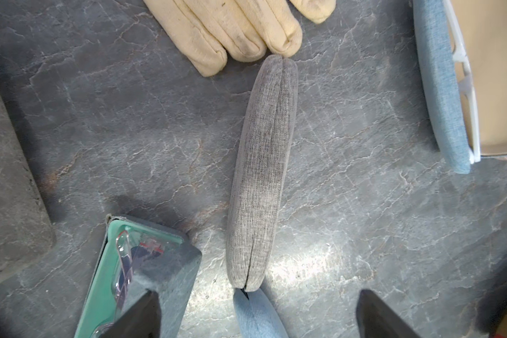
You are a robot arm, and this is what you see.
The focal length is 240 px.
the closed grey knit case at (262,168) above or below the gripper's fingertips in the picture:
above
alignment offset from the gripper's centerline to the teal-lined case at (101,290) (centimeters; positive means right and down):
-12, 8
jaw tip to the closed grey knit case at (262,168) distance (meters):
0.08
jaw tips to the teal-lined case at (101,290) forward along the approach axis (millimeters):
70
